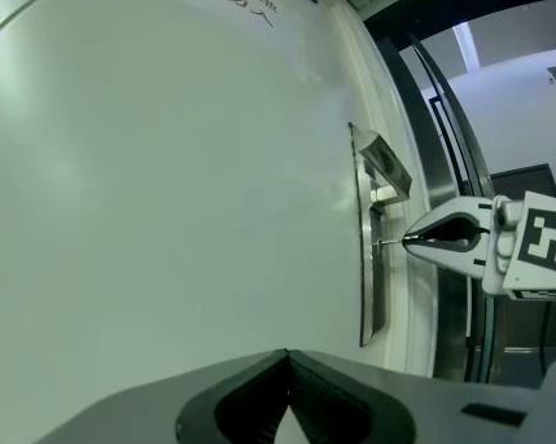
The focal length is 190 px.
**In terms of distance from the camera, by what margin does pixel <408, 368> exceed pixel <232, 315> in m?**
Around 0.100 meters

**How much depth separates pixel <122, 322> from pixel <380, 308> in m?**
Around 0.148 meters

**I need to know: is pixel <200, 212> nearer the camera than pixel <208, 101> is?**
Yes

